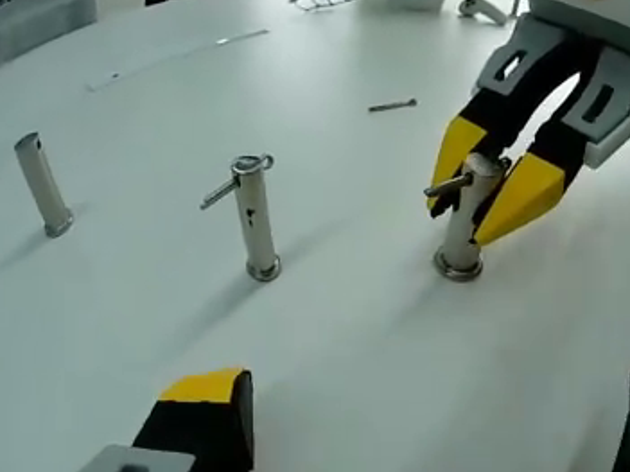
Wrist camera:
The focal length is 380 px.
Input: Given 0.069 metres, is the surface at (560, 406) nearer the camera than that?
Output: no
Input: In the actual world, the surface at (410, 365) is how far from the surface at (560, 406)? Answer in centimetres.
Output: 7.0 centimetres
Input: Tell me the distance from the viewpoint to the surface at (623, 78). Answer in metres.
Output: 0.123 metres
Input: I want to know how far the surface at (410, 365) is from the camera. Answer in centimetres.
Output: 15.3 centimetres
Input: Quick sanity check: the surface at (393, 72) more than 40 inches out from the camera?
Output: no
